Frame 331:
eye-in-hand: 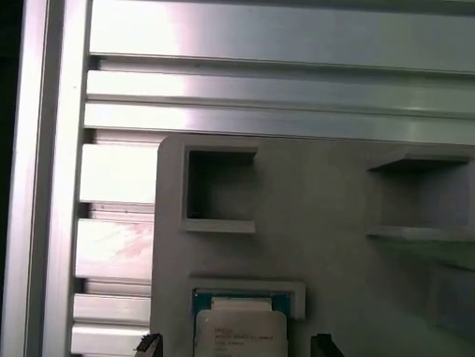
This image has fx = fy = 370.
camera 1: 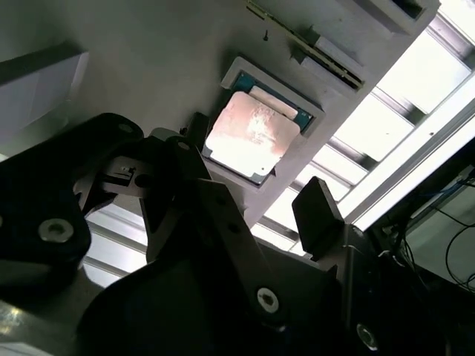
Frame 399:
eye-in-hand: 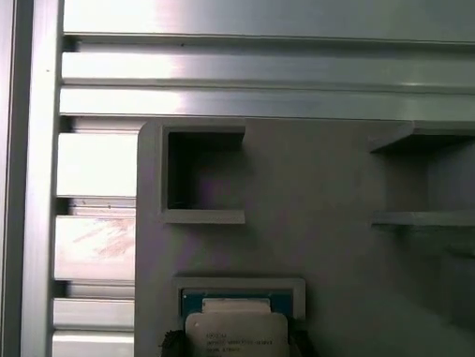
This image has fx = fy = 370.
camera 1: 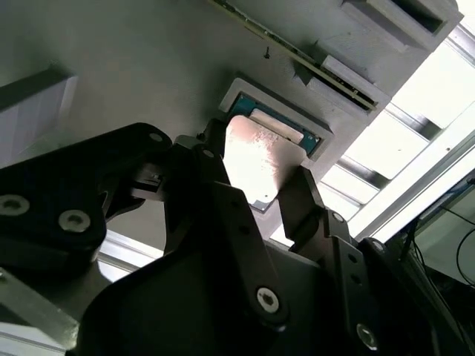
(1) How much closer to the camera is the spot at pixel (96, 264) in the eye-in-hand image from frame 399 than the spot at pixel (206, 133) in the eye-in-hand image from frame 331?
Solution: 28 mm
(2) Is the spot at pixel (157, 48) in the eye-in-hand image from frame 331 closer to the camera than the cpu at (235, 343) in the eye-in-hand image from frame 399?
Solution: no
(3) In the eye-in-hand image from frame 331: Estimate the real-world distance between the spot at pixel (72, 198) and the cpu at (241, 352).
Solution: approximately 116 mm
